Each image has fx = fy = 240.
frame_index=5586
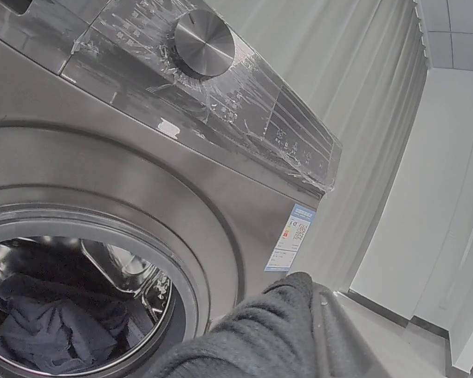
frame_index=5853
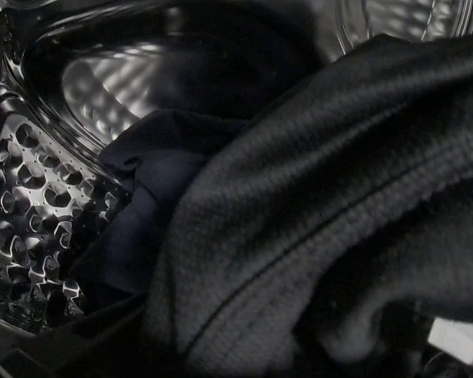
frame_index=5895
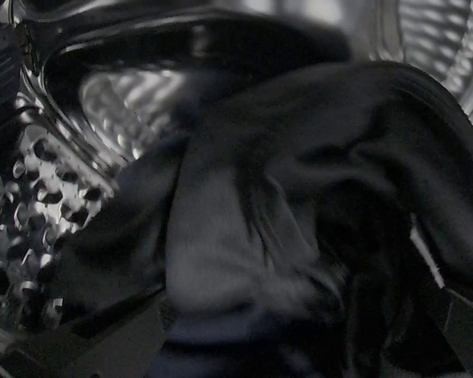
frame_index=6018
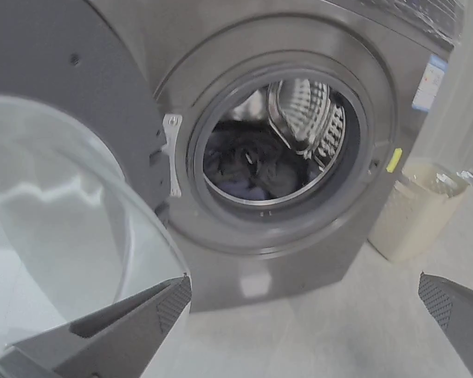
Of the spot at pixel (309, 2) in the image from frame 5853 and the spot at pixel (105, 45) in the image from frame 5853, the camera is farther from the spot at pixel (105, 45) in the image from frame 5853.
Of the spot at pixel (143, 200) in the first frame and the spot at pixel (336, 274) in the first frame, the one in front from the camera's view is the spot at pixel (143, 200) in the first frame.
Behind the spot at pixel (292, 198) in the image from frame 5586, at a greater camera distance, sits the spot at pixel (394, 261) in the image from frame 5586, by 167.2 centimetres.
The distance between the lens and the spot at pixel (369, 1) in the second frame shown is 13.6 centimetres.
